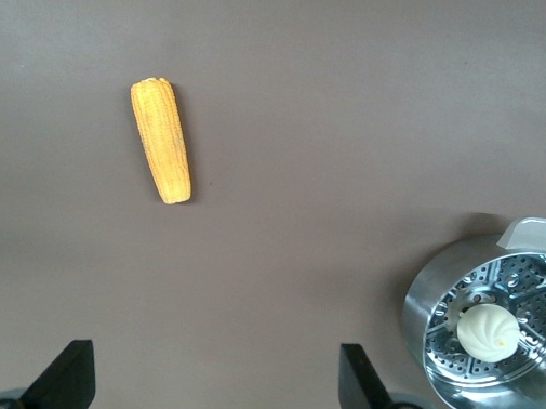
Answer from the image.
In this camera frame, the fingers aim at the yellow corn cob at (152, 99) once they move up.
Relative to the camera, the yellow corn cob at (152, 99) sits at a depth of 49.1 centimeters.
The side offset from the fingertips to the yellow corn cob at (152, 99) works out to 9.8 centimeters to the left.
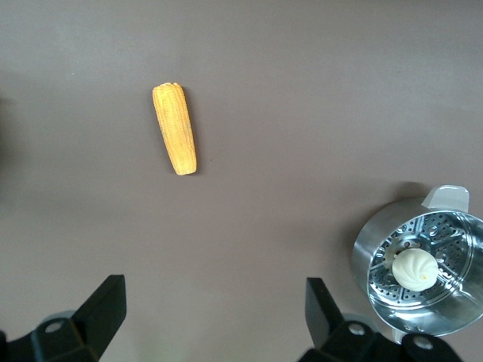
In this camera frame, the fingers aim at the yellow corn cob at (168, 98) once they move up.
Relative to the camera, the yellow corn cob at (168, 98) sits at a depth of 49.1 centimeters.
The side offset from the fingertips to the yellow corn cob at (168, 98) works out to 9.8 centimeters to the left.
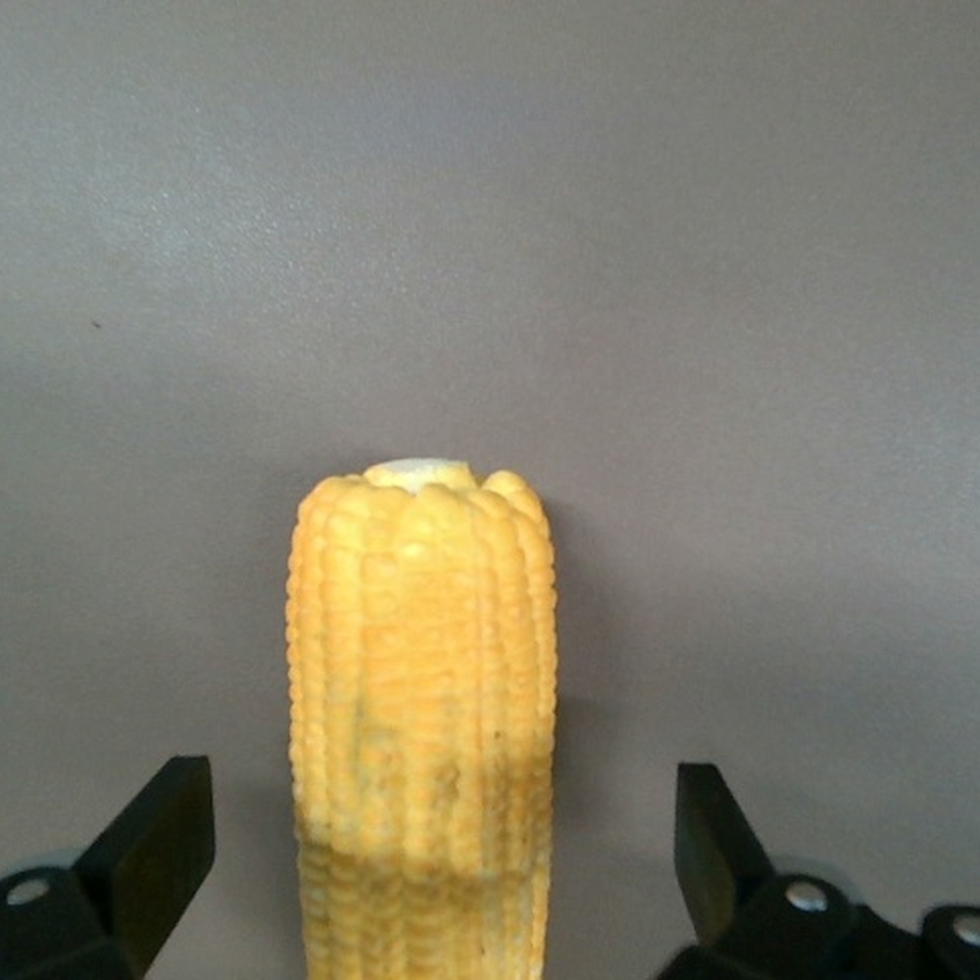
In this camera frame, the fingers aim at the yellow corn cob at (419, 611) once they move up.
Relative to the camera, the yellow corn cob at (419, 611) sits at a depth of 13.4 centimeters.
The side offset from the fingertips to the yellow corn cob at (419, 611) works out to 0.4 centimeters to the left.
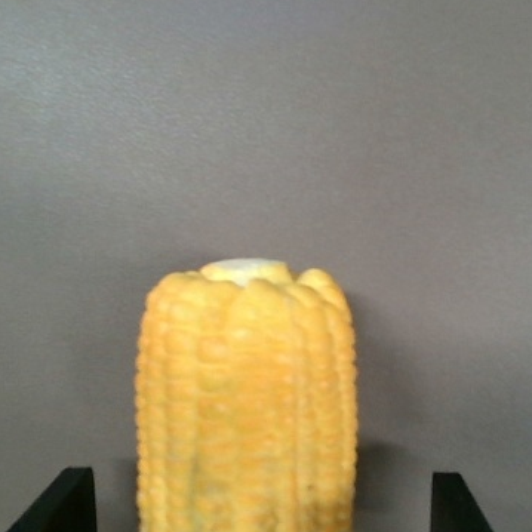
In this camera frame, the fingers aim at the yellow corn cob at (245, 384) once they move up.
Relative to the camera, the yellow corn cob at (245, 384) sits at a depth of 11.7 centimeters.
The side offset from the fingertips to the yellow corn cob at (245, 384) works out to 0.2 centimeters to the left.
